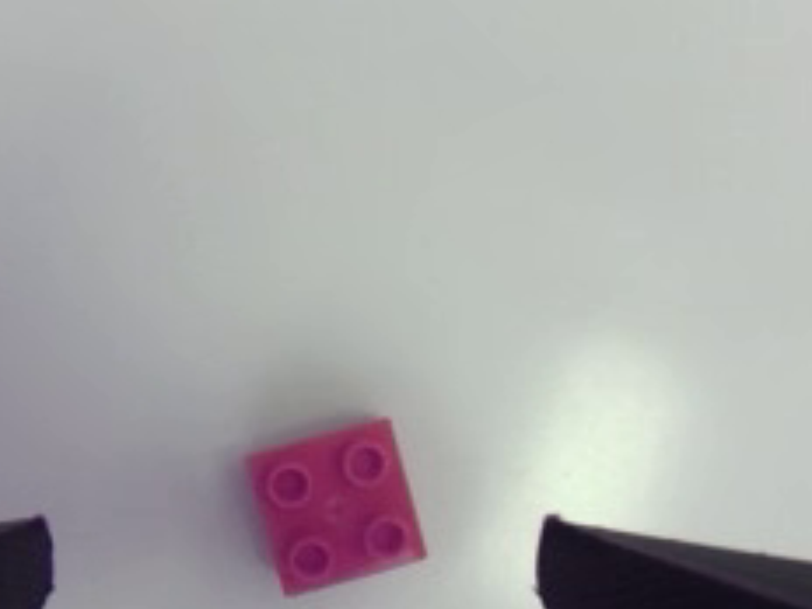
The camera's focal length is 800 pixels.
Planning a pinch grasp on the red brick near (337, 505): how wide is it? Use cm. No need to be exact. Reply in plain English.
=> Side to side, the width of the red brick near (337, 505) is about 3 cm.
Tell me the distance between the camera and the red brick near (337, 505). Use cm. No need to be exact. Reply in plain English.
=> The distance between the lens and the red brick near (337, 505) is 16 cm.
